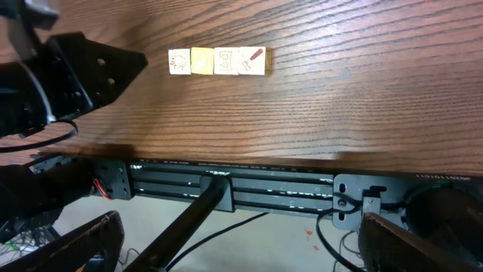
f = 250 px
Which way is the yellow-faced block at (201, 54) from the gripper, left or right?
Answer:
It's left for the yellow-faced block at (201, 54).
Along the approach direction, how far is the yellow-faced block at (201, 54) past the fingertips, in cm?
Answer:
23.1 centimetres more.
